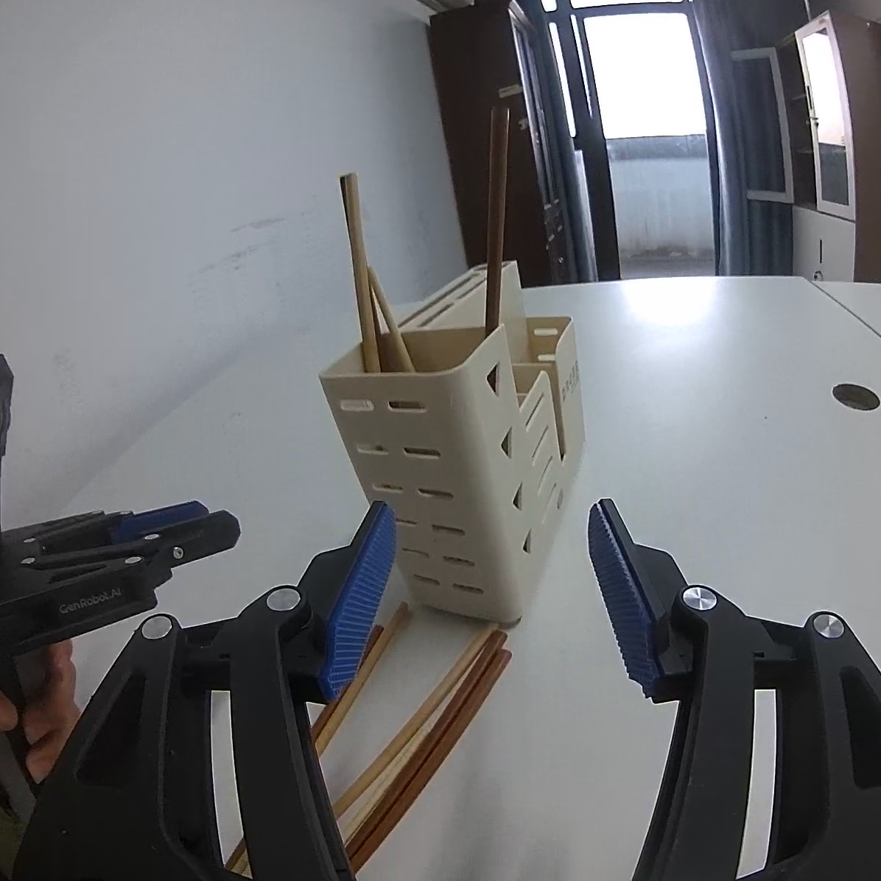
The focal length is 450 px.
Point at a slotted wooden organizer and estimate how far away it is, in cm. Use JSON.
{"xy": [470, 443], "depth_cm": 17.9}
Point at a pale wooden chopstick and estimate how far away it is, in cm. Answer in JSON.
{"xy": [490, 639], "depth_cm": 22.5}
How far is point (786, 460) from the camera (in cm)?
30.2
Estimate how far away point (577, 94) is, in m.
2.427
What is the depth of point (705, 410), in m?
0.383
